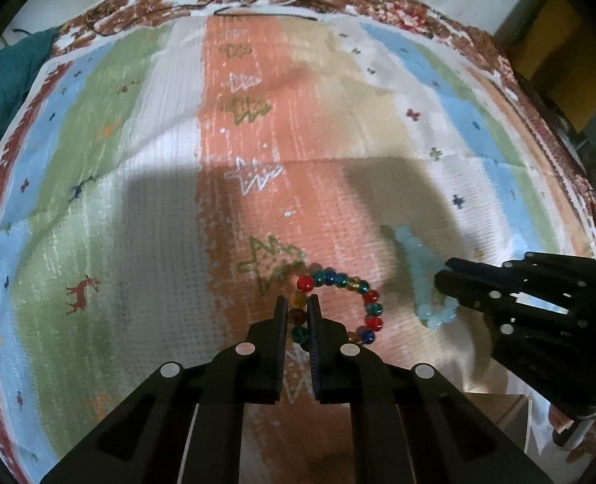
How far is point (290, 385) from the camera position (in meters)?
0.126

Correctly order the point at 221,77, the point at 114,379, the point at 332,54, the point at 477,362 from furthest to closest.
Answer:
the point at 332,54, the point at 221,77, the point at 477,362, the point at 114,379

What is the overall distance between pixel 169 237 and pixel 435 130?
0.297 meters

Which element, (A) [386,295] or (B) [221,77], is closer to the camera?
(A) [386,295]

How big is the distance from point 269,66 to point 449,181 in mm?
240

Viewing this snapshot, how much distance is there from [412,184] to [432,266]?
78 mm

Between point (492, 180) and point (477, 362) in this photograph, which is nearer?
point (477, 362)

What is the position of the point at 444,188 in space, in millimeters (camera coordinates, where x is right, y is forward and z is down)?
(146, 207, -54)

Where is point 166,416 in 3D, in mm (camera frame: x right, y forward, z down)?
(-36, 46, 47)

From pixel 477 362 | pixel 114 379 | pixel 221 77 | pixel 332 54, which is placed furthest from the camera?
pixel 332 54

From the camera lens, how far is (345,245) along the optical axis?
0.166 metres

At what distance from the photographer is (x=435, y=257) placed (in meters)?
0.173

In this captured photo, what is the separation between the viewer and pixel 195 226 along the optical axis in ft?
0.496

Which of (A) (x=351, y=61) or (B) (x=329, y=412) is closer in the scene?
(B) (x=329, y=412)

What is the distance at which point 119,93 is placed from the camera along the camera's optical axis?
0.606 ft

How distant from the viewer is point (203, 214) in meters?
0.155

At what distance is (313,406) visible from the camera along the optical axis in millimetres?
123

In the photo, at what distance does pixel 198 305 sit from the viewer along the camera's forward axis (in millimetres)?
135

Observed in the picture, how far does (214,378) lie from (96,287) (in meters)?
0.127

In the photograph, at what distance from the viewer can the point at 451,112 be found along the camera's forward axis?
0.861 ft

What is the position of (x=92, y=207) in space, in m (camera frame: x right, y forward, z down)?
(-0.151, 0.130, -0.026)

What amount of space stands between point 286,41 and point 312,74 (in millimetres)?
105

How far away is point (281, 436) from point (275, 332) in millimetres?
84
